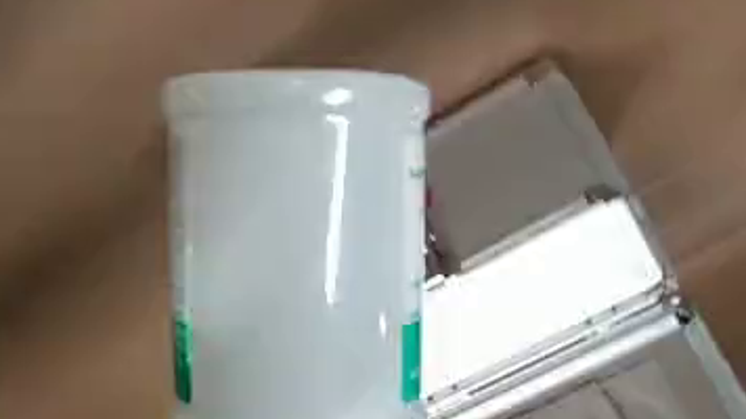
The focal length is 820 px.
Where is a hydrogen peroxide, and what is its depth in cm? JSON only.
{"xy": [296, 315], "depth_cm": 12.4}
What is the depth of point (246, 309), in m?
0.125
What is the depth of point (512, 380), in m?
0.615
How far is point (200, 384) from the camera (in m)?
0.131
